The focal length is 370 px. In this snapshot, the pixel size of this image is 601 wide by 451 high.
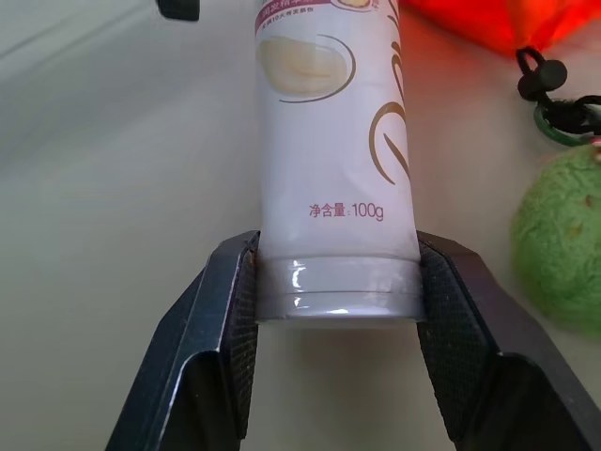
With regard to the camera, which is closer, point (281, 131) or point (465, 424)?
point (465, 424)

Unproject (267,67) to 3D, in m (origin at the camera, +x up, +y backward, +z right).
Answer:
(0.043, -0.100, -0.008)

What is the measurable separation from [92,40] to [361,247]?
0.20 meters

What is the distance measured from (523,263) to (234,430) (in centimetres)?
8.2

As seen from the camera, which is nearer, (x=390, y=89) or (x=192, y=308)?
(x=192, y=308)

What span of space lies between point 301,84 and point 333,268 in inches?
1.86

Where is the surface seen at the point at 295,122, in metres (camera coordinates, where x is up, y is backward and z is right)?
(0.025, -0.090, 0.000)

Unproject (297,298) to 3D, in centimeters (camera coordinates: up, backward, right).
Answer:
(-1.5, -7.6, 0.0)

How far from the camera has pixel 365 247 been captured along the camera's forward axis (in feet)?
0.26

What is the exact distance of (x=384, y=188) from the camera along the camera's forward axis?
84 mm

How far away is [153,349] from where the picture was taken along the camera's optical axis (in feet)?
0.20

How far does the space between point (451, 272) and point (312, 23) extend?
0.231 ft

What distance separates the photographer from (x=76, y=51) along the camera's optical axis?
19.7 centimetres

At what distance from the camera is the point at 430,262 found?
0.08 meters

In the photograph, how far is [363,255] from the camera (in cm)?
7.8

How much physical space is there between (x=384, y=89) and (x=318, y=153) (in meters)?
0.03

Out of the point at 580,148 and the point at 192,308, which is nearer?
the point at 192,308

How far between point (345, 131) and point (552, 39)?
4.19 inches

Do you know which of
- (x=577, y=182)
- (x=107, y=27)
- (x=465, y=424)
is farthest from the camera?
(x=107, y=27)

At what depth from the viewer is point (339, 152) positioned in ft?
0.28

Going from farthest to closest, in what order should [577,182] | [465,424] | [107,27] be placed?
[107,27]
[577,182]
[465,424]

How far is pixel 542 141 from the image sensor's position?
0.12 meters

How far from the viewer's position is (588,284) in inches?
3.33
